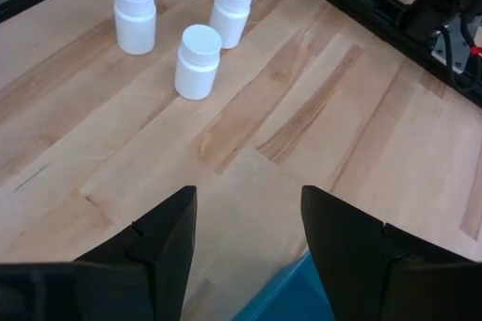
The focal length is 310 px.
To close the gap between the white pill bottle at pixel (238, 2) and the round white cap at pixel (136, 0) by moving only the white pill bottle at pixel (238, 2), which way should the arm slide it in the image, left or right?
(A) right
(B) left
(B)

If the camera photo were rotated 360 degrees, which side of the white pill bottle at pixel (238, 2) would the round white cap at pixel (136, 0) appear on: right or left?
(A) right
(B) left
(B)

